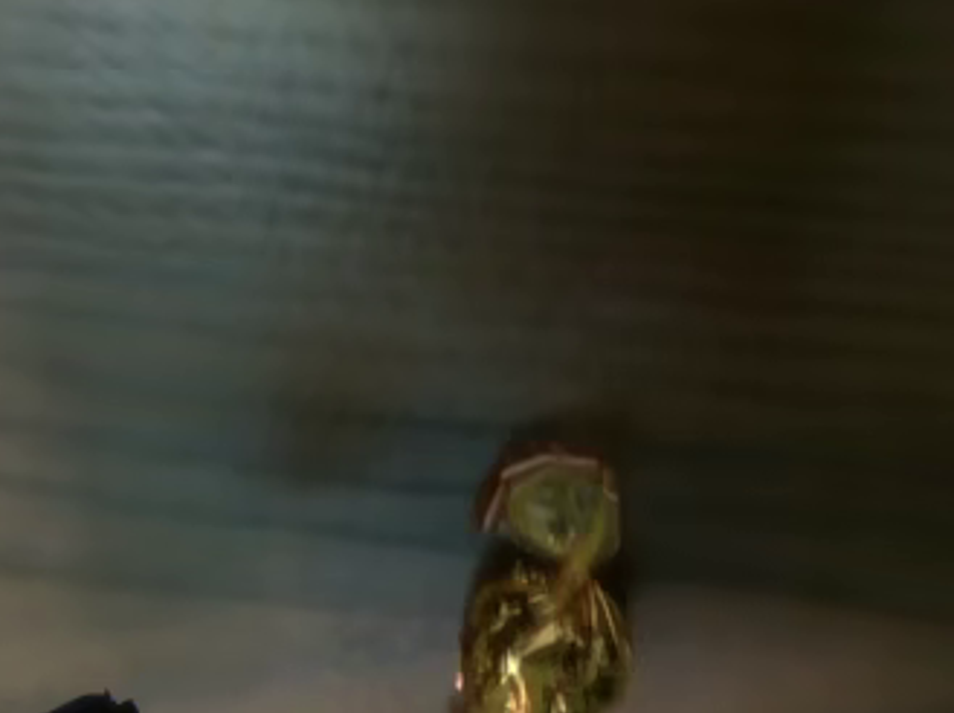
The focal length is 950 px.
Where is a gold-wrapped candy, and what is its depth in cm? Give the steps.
Position in the image: (540, 676)
Edge pixels: (466, 613), (626, 638)
Size in the image = sqrt((626 - 466)**2 + (638 - 613)**2) = 162 px
True size ~ 2.1 cm
Distance from the camera = focal length * true size / size in the image = 950 * 2.1 / 162 = 12.3 cm
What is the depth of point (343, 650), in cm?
13.1
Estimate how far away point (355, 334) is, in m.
0.113
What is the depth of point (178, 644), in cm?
12.9
